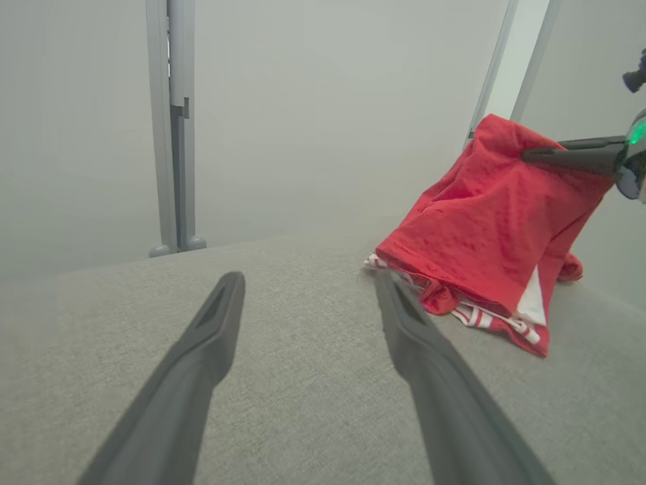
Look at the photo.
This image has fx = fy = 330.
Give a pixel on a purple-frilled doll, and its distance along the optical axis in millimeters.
Can't see any purple-frilled doll
Tell me the distance from the camera to the garment at (490, 229).
331 millimeters
How far off is the point at (268, 18) from whoever took this picture?
576 millimeters
Is there a grey upright post in view?
Yep
